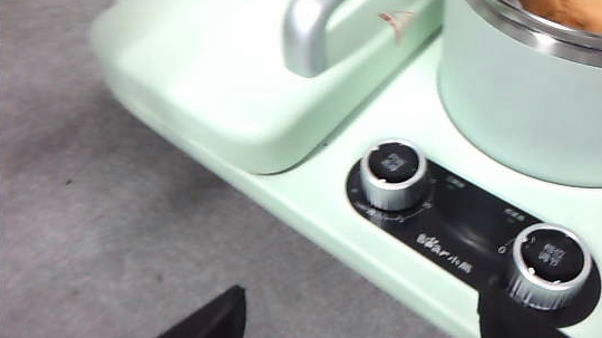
If I wanted my jaws lined up with the pot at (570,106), how far would I slide sideways? No need to be exact. Don't use digits. right by four inches
How much more must the gripper move forward for its fingers to be level with the pot? No need to be exact. Don't use digits. four inches
